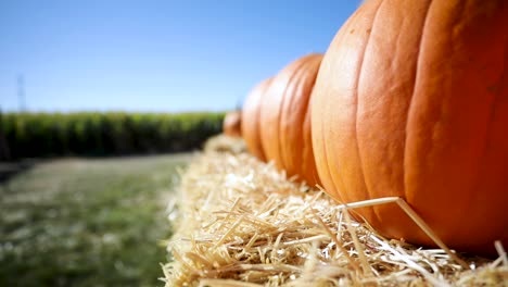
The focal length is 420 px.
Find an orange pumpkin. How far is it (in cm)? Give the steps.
Pixel: (291, 119)
Edges: (289, 175), (294, 61)
Size in pixels = √((294 − 289)² + (175 − 61)²) = 114 px
Physical size ≈ 25.0 cm
Depth = focal length × physical size ÷ size in pixels = 420 × 25.0 ÷ 114 = 92.1 cm
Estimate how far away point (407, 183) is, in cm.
51.1
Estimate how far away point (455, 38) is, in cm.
48.2
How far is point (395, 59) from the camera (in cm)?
51.5
